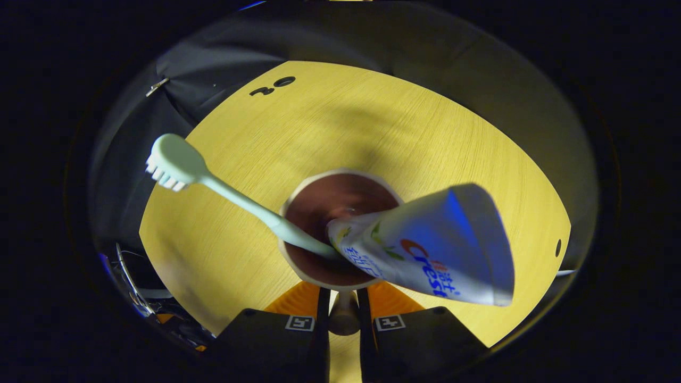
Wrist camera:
**Question:** How far is the cup at (312, 206) from the spot at (384, 205)?
A) 2.8cm B) 15.5cm C) 5.0cm D) 8.8cm
**Answer:** C) 5.0cm

**Question:** what is distance between the spot at (404, 93) and the spot at (356, 289)
A) 36.8cm B) 78.5cm
**Answer:** A) 36.8cm

**Question:** How far back from the lens is the spot at (461, 175)?
A) 11.5cm B) 20.7cm
**Answer:** B) 20.7cm

**Question:** Can you tell how far the cup at (312, 206) is from the camera?
A) 11.9cm B) 6.9cm
**Answer:** A) 11.9cm

**Question:** How far off is the spot at (461, 175) from the spot at (245, 124)?
A) 70.9cm B) 229.8cm C) 127.7cm D) 39.4cm
**Answer:** D) 39.4cm

**Question:** What's the z-distance of the spot at (356, 289) from the camera?
A) 8.4cm B) 5.0cm C) 14.0cm
**Answer:** A) 8.4cm

**Question:** Please report the distance between the lens and the spot at (371, 156).
A) 56.6cm B) 22.6cm C) 35.8cm
**Answer:** B) 22.6cm

**Question:** Say which is more distant from the camera: the spot at (384, 205) or the spot at (404, 93).
A) the spot at (384, 205) B) the spot at (404, 93)
**Answer:** B) the spot at (404, 93)

